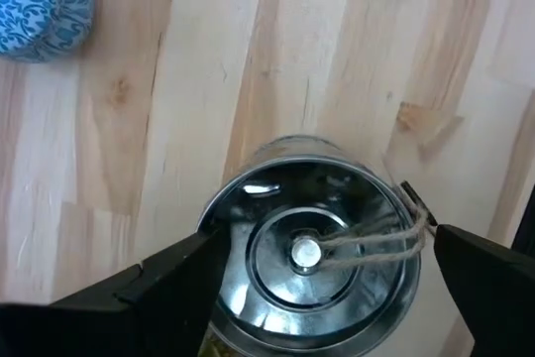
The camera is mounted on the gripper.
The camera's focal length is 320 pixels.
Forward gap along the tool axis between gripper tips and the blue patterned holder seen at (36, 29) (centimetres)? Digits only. 5.2
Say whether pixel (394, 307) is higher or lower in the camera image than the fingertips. lower
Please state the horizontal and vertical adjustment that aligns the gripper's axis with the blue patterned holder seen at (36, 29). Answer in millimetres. left 124, up 70
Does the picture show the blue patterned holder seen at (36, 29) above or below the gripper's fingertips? above
